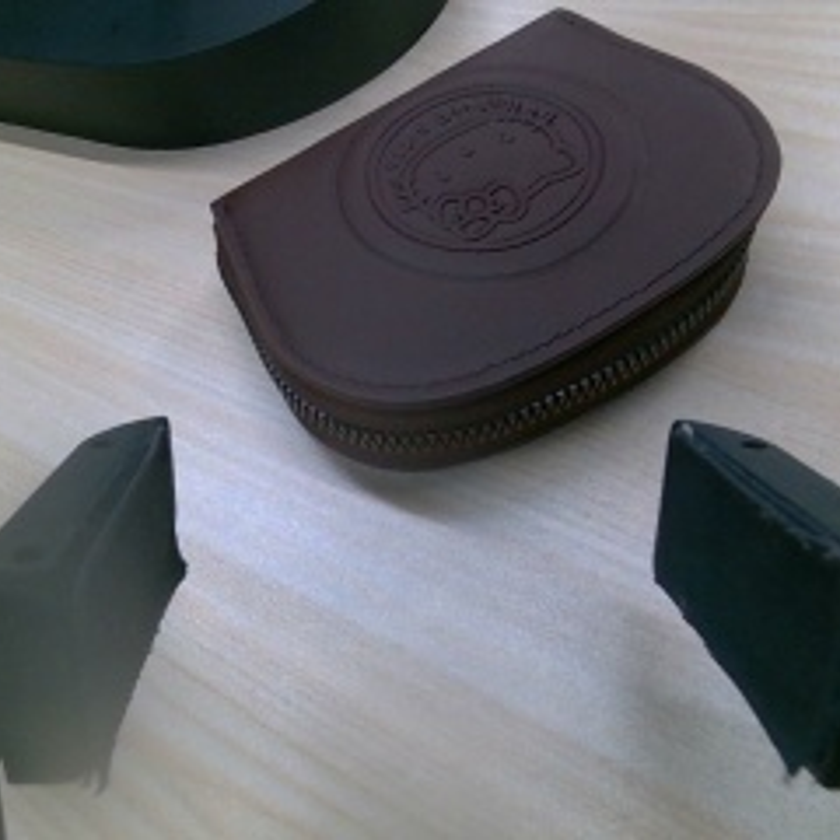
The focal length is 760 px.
Question: Can you tell whether the brown zippered pouch at <481, 257> is broader than 8.3cm?
Answer: Yes

Question: Need depth of the brown zippered pouch at <481, 257> from the camera. Tell me briefly.
Answer: In this image, the depth of the brown zippered pouch at <481, 257> is roughly 14.3cm.

Question: Looking at this photo, what's the depth of the black tray at <155, 75>? Tell me briefly.
Answer: From where the picture was taken, the black tray at <155, 75> is about 20.4cm away.

